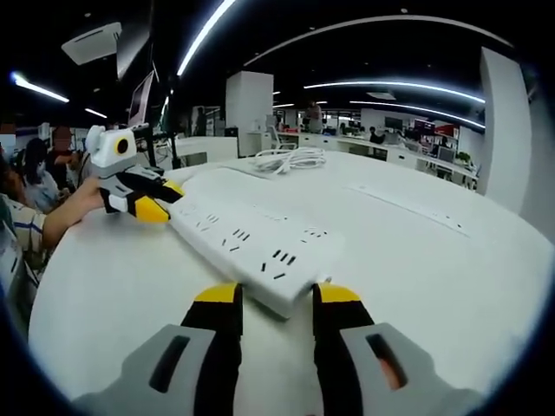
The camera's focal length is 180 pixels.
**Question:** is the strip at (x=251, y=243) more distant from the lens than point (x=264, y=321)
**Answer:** yes

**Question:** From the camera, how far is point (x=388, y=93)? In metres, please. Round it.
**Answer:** around 3.58 metres

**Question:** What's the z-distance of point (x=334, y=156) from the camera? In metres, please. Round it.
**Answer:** around 0.76 metres

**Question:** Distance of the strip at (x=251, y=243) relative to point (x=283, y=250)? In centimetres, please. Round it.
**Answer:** around 3 centimetres

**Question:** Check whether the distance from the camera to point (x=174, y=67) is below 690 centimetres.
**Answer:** yes

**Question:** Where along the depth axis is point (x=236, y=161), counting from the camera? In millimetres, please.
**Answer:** around 598 millimetres

